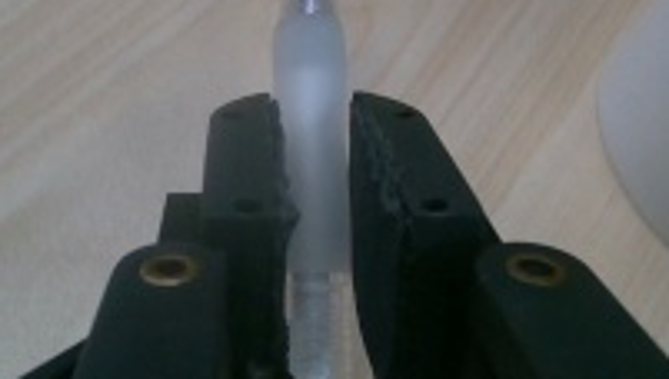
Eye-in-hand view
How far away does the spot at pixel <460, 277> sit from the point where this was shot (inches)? 3.1 inches
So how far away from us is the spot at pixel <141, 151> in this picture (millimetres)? 139 millimetres
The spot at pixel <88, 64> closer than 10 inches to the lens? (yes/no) yes
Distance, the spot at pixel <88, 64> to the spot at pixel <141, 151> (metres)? 0.023 metres
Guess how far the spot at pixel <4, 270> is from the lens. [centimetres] 12.4 centimetres
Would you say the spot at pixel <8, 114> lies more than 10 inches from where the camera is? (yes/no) no
